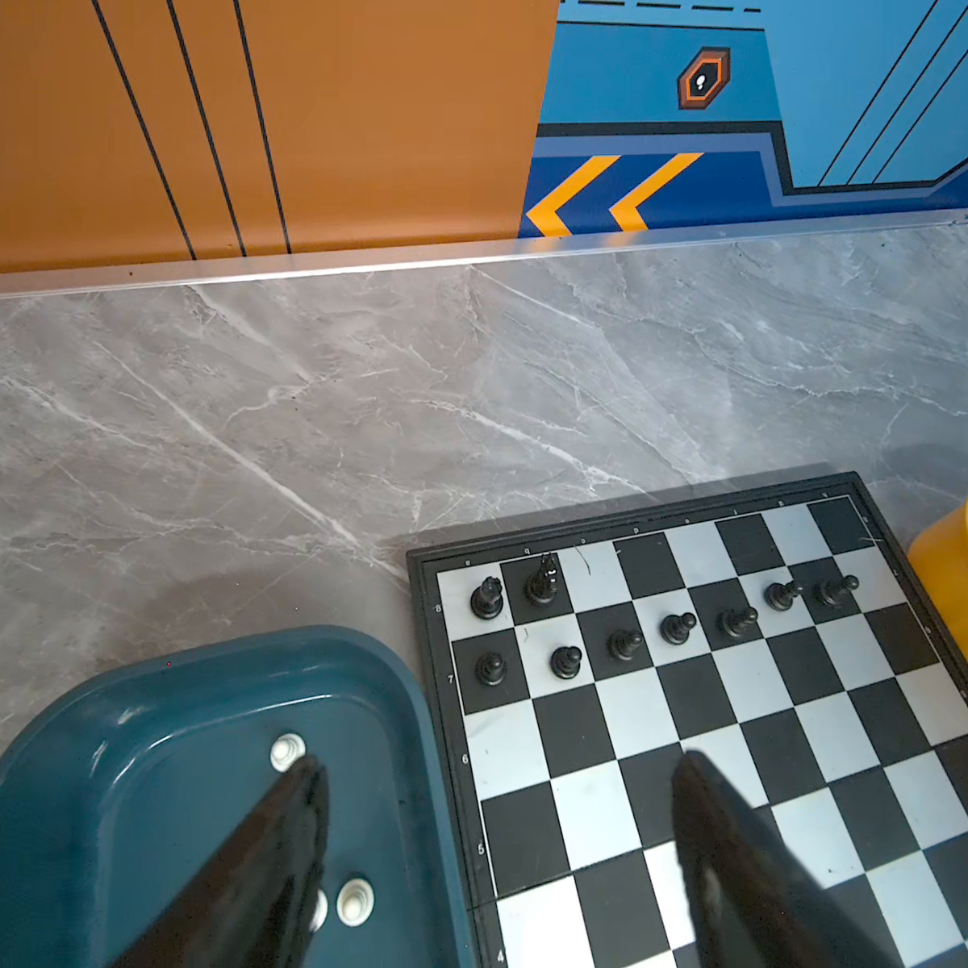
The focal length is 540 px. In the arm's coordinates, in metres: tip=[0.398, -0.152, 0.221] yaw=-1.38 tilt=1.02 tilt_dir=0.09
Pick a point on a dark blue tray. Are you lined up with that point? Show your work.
Dark blue tray: at (98, 755)
Going straight down, the gripper lands at: (443, 813)
Offset right in the image ~ -0.150 m
Offset up in the image ~ 0.023 m
Image right, in the arm's axes = (cos(yaw), sin(yaw)) = (cos(-1.38), sin(-1.38)) = (0.190, -0.982)
Image up, in the arm's axes = (-sin(yaw), cos(yaw)) = (0.982, 0.190)
Move = offset right * image right + offset up * image up = -0.150 * (0.190, -0.982) + 0.023 * (0.982, 0.190) = (-0.006, 0.152) m
Goal = tip + move = (0.398, -0.152) + (-0.006, 0.152) = (0.392, 0.000) m
Length of the move = sqrt((-0.006)**2 + 0.152**2) = 0.152 m
Lined up (within 0.02 m)? 0.152 >= 0.02, so no
